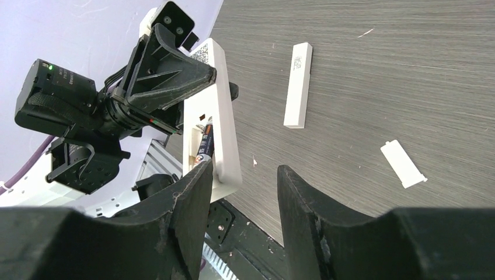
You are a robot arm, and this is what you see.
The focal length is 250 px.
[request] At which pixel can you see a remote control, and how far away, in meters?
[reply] (220, 111), 0.177 m
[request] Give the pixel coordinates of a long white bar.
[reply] (297, 84)
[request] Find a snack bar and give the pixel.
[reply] Snack bar not visible
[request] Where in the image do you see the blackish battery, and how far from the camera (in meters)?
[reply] (206, 142), 0.168 m
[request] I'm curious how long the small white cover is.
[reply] Approximately 0.064 m
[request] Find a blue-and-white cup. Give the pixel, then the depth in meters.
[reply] Not in view
